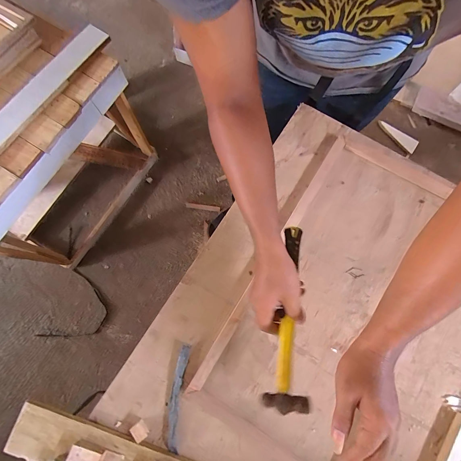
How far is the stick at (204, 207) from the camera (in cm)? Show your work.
Endpoints: (185, 205), (220, 209)
Real span ≈ 19.3 cm
Span in the image = √((220 − 185)² + (209 − 205)²) = 35 px
Focal length ≈ 250 px
Distance = focal length × real span ÷ span in the image = 250 × 19.3 ÷ 35 = 137.9 cm
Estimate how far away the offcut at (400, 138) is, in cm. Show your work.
Endpoints: (377, 123), (417, 146)
Real span ≈ 26.5 cm
Span in the image = √((417 − 377)² + (146 − 123)²) = 46 px
Distance = focal length × real span ÷ span in the image = 250 × 26.5 ÷ 46 = 144.0 cm
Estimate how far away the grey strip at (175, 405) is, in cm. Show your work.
Endpoints: (183, 344), (169, 451)
Real span ≈ 19.7 cm
Span in the image = √((183 − 169)² + (451 − 344)²) = 108 px
Distance = focal length × real span ÷ span in the image = 250 × 19.7 ÷ 108 = 45.6 cm
